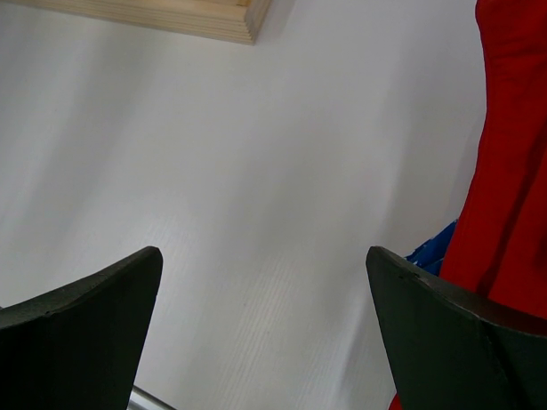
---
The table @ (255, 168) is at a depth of 42.3 centimeters.
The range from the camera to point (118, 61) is 50.8 centimeters.
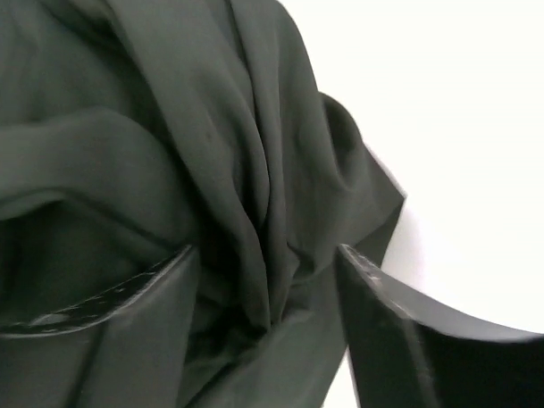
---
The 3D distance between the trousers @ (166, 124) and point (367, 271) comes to 8.2 centimeters.
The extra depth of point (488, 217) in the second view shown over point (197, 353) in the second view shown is 8.0 centimeters.
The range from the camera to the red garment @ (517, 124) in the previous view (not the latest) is 18.5 centimeters.
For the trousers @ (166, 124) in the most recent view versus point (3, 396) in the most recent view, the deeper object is the trousers @ (166, 124) in the most recent view.
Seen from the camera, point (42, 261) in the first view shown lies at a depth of 45.2 centimeters.
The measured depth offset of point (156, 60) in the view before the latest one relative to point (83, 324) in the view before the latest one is 40.7 centimeters.
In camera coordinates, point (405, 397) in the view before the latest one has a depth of 11.1 centimeters.
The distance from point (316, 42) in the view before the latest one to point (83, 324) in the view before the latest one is 44.7 centimeters.
